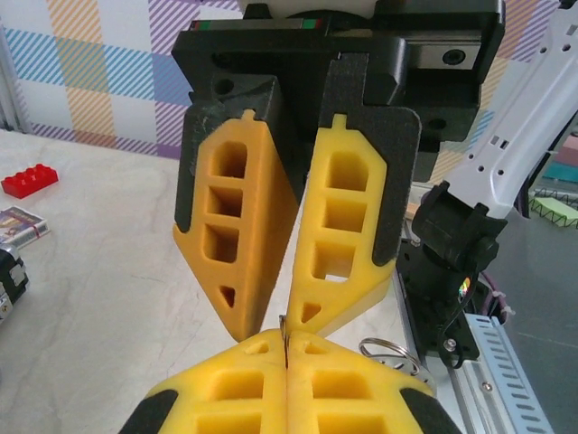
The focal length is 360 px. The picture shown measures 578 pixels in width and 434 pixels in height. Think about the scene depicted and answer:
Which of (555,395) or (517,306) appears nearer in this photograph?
(555,395)

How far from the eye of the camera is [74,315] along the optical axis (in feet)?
1.205

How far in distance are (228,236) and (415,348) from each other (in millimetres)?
363

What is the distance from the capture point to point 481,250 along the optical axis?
1.214 ft

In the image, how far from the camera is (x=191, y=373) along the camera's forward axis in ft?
0.226

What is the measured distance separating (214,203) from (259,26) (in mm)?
56

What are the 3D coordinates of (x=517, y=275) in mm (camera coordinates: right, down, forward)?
(352, 86, 529)

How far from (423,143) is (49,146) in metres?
0.700

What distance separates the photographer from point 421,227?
40.5 centimetres

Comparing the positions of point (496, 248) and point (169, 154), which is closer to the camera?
point (496, 248)

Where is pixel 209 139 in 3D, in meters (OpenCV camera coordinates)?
(-0.022, -0.023, 0.102)

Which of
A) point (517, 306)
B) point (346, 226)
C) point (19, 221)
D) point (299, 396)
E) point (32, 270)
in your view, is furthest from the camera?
point (517, 306)

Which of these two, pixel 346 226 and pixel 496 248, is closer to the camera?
pixel 346 226

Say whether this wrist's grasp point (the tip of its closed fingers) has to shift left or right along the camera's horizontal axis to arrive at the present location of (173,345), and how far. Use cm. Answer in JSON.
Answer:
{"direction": "left", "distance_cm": 11.2}

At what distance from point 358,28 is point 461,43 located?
0.099 ft

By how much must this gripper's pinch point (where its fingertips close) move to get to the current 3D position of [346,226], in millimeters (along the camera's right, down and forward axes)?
(16, -33, 6)

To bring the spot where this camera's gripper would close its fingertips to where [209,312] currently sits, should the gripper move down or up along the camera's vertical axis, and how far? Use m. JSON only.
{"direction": "down", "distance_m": 0.070}

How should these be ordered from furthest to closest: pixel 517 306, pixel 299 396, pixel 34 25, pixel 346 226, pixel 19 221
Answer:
1. pixel 34 25
2. pixel 517 306
3. pixel 19 221
4. pixel 346 226
5. pixel 299 396

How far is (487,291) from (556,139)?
22.7 cm

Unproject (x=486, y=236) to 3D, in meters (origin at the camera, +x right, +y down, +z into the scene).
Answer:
(0.215, 0.019, 0.373)

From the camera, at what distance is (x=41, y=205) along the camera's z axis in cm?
49.9

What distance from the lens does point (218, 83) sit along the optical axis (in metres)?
0.109

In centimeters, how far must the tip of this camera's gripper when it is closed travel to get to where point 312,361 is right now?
2.1

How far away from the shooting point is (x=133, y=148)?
2.449 ft

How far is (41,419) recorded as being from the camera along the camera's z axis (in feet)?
0.944

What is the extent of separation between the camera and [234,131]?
0.101m

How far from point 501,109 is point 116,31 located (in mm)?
620
